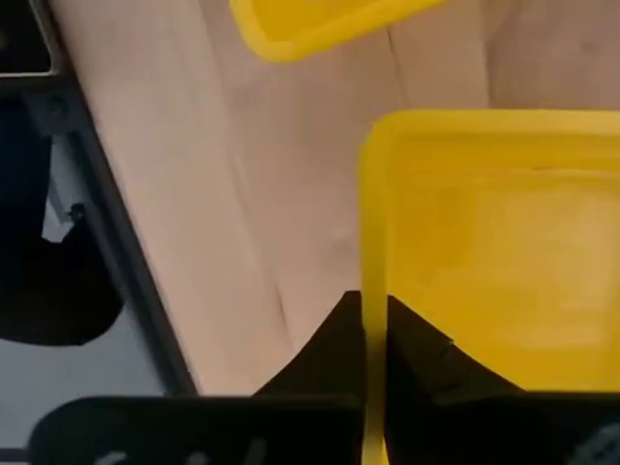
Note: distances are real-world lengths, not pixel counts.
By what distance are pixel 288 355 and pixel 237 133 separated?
10.2 cm

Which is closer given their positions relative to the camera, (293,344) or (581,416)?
(581,416)

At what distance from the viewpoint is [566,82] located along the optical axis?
0.428ft

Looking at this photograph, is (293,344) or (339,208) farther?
(293,344)

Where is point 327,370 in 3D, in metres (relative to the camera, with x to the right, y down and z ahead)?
(0.003, 0.021, 0.065)

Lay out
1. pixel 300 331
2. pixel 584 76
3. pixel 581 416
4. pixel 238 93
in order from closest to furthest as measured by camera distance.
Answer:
1. pixel 581 416
2. pixel 584 76
3. pixel 238 93
4. pixel 300 331

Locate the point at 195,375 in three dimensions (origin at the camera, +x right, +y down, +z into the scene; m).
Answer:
(-0.057, 0.071, 0.210)

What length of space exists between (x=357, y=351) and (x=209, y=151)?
0.117 metres

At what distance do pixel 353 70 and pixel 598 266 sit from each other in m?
0.112

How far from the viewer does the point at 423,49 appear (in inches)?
5.36

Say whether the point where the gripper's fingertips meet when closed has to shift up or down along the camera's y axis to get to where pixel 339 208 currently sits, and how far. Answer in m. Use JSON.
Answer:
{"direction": "up", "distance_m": 0.028}

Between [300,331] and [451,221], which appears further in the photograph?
[300,331]

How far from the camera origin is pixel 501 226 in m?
0.146

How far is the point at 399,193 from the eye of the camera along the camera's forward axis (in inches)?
5.86

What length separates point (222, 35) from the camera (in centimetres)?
14.8

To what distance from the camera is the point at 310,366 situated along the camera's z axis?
0.218 ft

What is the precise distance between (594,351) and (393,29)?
0.140 metres

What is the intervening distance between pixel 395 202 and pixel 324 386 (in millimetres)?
100

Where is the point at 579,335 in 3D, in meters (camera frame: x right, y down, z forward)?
(0.103, 0.039, 0.153)

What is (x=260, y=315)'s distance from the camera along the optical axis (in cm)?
18.9

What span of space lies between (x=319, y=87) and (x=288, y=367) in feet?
0.356

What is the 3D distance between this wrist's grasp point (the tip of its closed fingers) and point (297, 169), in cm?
7.0

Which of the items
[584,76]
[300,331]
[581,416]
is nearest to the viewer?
[581,416]

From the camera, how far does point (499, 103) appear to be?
0.450 ft

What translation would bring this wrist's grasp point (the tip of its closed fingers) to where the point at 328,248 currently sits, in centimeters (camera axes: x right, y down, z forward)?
(-0.8, -1.3, 6.1)

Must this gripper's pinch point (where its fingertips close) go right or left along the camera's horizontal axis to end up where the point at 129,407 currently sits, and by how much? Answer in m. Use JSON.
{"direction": "left", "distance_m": 0.031}

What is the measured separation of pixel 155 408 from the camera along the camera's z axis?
35 mm
